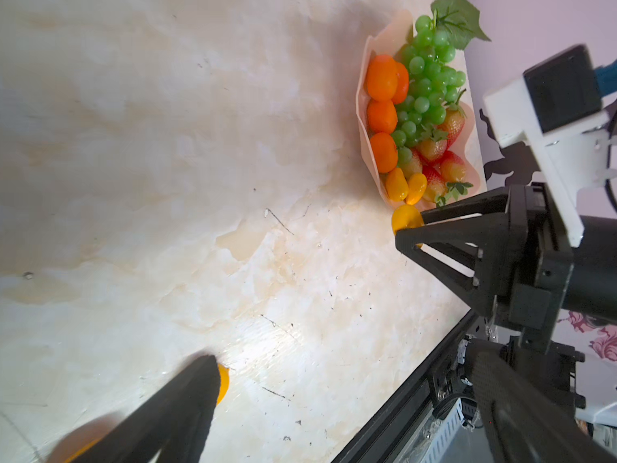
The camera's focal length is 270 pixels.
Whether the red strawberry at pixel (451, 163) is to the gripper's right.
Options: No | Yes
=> Yes
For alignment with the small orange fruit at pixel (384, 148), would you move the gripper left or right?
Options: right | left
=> right
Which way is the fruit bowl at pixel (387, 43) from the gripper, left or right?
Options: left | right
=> right
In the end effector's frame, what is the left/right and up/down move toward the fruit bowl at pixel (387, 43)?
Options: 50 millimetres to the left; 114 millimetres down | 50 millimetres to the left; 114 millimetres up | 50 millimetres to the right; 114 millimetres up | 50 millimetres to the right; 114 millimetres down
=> 50 millimetres to the right; 114 millimetres up
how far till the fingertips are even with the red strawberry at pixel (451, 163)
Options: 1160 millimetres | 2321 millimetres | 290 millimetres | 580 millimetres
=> 290 millimetres
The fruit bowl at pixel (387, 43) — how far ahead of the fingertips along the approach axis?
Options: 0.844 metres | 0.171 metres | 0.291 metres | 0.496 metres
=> 0.291 metres
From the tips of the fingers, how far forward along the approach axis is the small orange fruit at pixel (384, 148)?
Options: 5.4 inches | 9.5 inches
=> 9.5 inches
